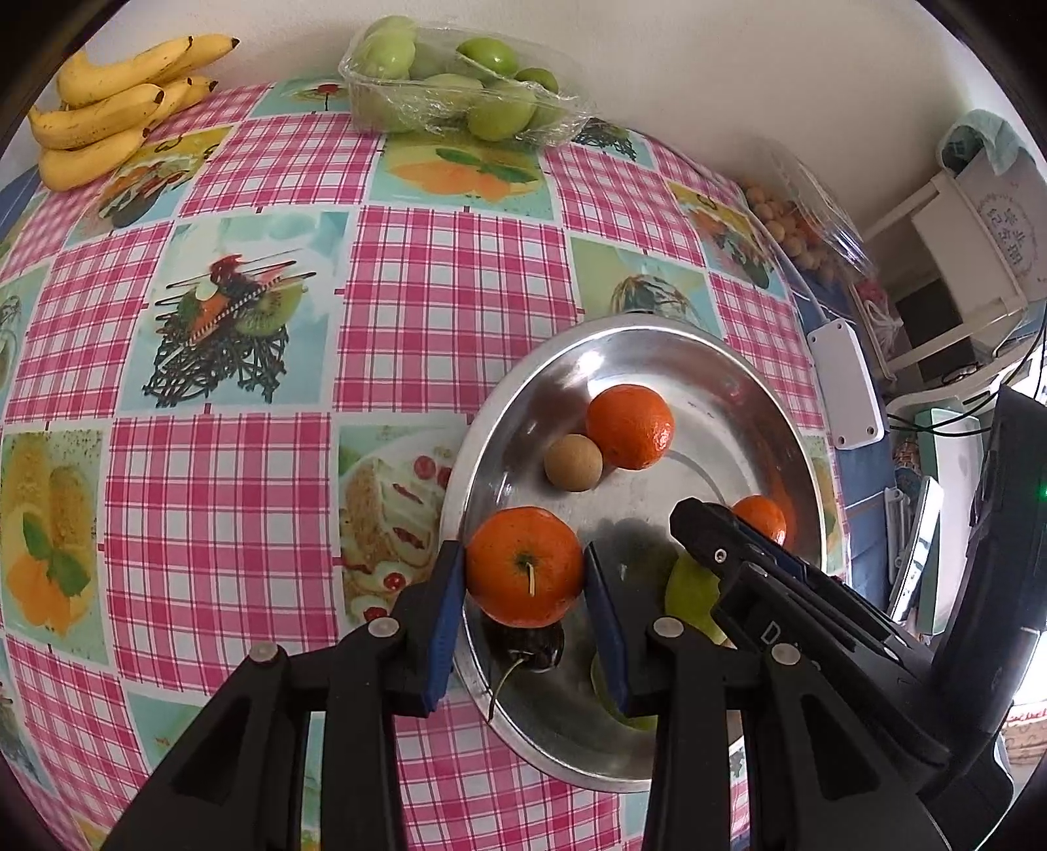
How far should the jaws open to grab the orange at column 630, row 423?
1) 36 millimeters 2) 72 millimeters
1
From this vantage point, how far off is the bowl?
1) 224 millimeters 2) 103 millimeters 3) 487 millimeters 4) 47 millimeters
1
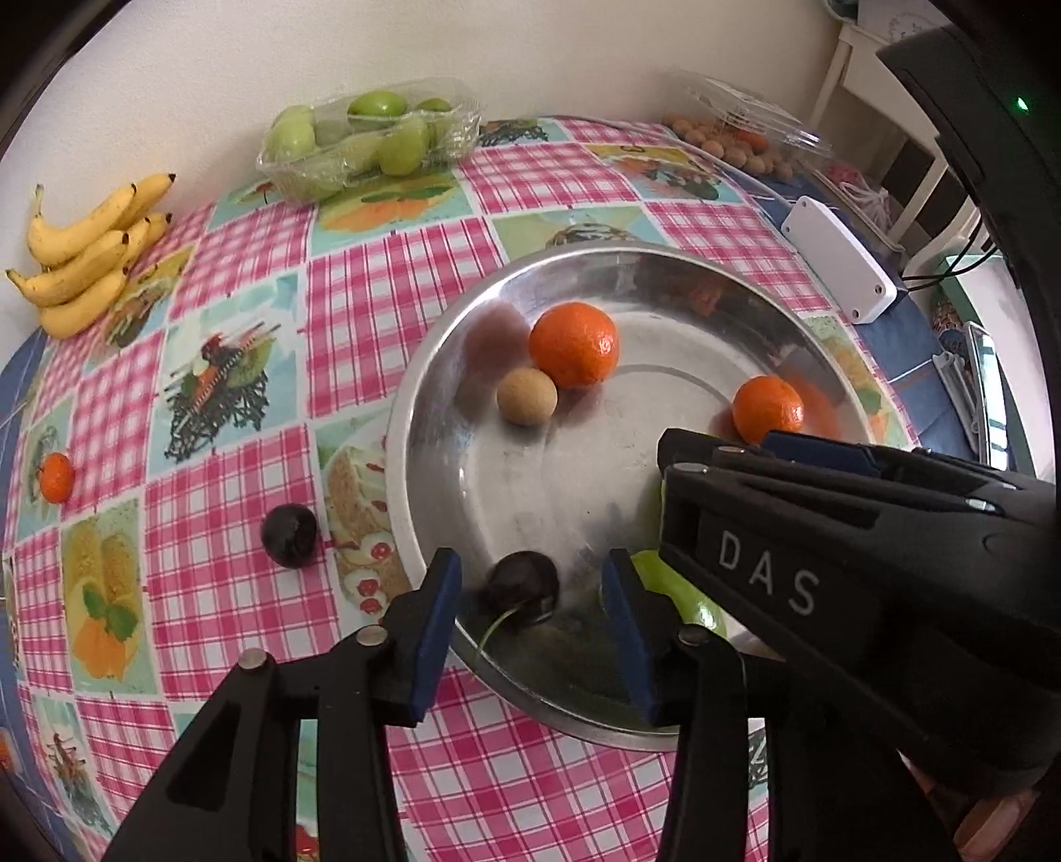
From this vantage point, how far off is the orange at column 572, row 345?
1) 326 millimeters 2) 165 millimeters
2
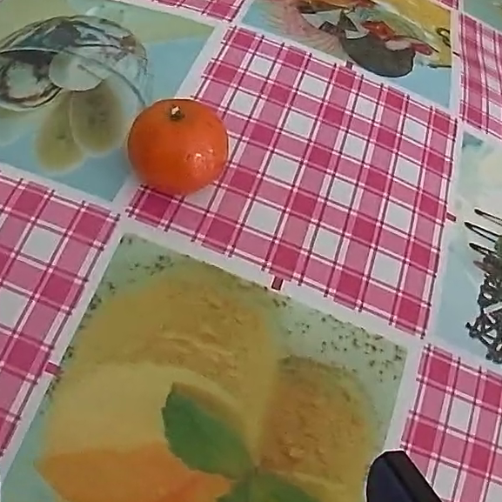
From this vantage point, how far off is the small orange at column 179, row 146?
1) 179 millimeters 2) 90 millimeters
1
